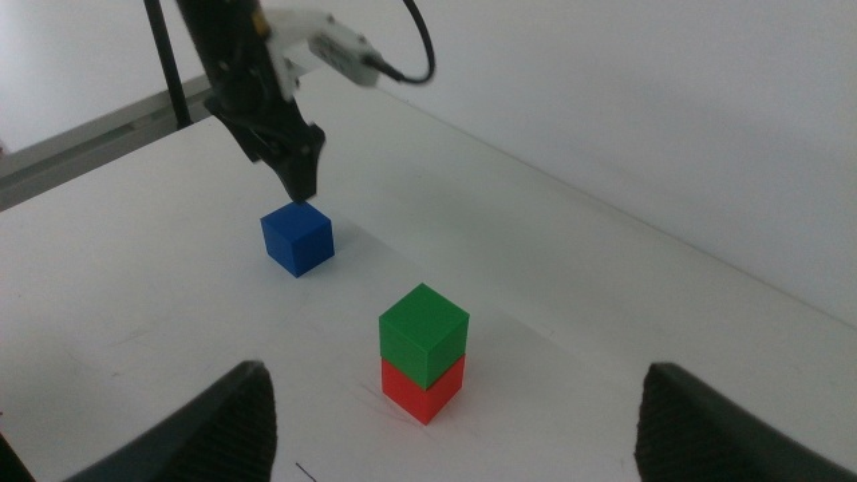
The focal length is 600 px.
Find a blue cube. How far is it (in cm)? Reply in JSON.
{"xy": [296, 238], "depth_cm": 58.5}
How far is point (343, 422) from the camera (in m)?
0.505
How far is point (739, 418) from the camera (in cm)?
9.3
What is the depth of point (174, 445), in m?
0.083
